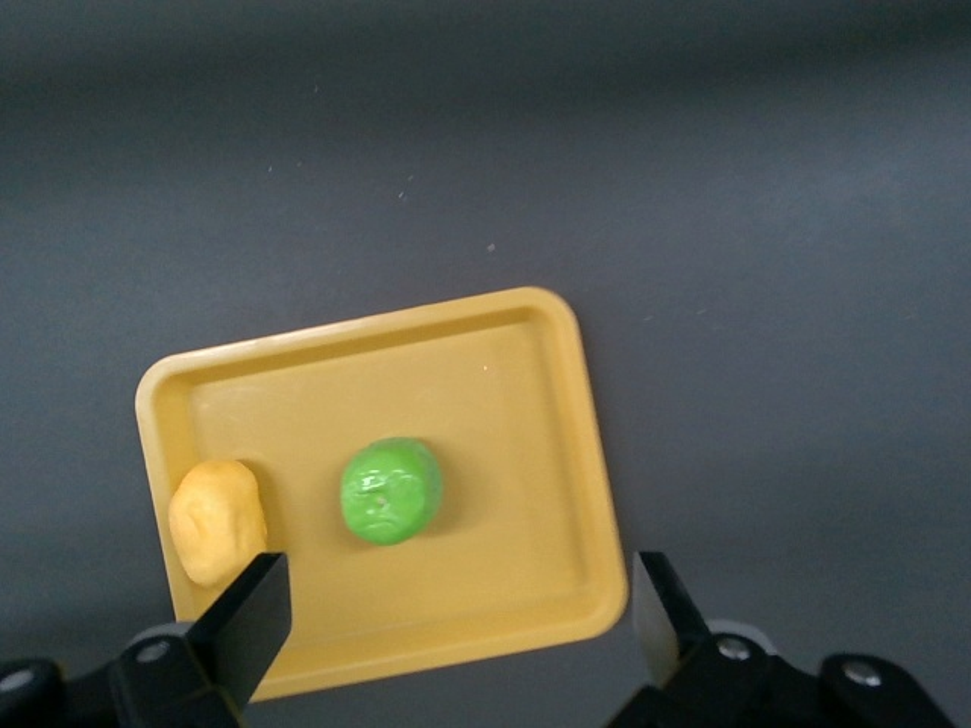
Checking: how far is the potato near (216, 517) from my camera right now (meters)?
around 0.395 m
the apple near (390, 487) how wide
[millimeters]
around 68 mm
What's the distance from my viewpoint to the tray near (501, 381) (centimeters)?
around 45.4 cm
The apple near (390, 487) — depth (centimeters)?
around 38.2 cm
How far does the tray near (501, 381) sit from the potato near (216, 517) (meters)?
around 0.222 m
